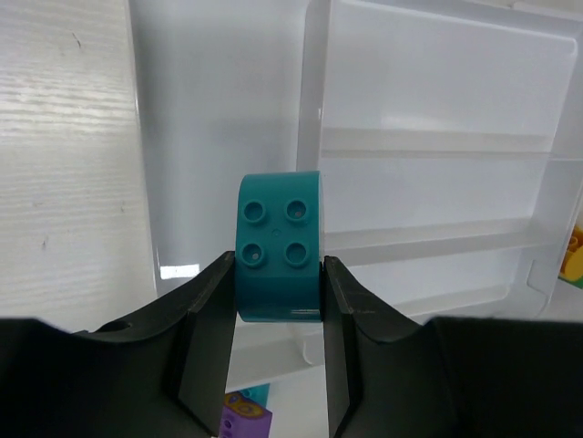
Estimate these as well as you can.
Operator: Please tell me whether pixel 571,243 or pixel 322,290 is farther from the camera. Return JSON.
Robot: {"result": "pixel 571,243"}
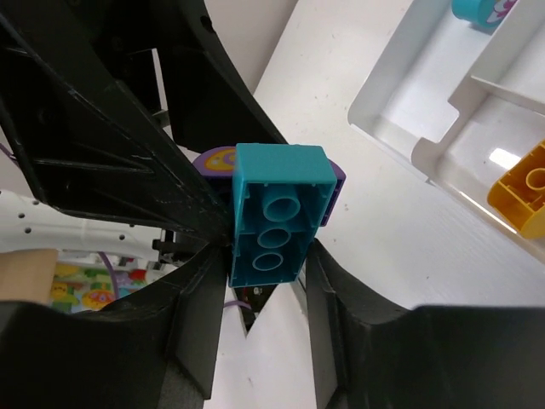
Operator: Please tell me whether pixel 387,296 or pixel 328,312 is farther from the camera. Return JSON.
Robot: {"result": "pixel 387,296"}
